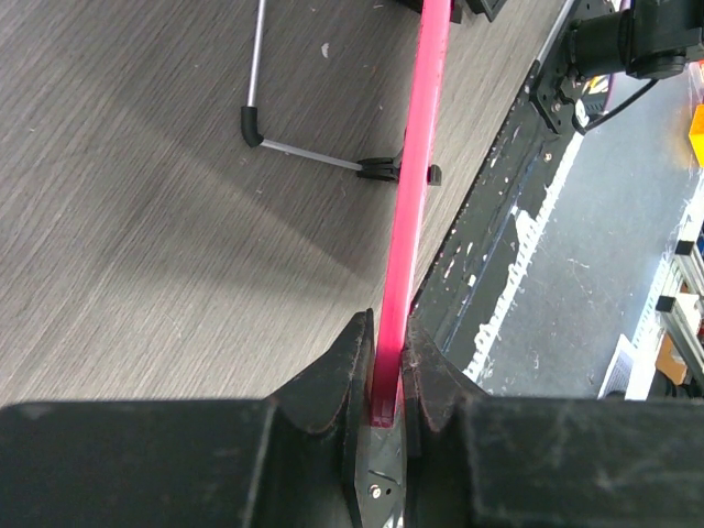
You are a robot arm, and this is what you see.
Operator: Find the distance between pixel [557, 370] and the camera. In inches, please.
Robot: 23.4in
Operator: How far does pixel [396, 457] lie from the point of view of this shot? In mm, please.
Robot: 435mm
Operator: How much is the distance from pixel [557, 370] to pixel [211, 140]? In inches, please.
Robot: 19.8in
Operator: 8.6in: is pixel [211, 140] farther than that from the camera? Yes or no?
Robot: yes
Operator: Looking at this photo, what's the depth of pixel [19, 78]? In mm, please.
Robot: 251mm
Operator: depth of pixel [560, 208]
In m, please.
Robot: 0.559m
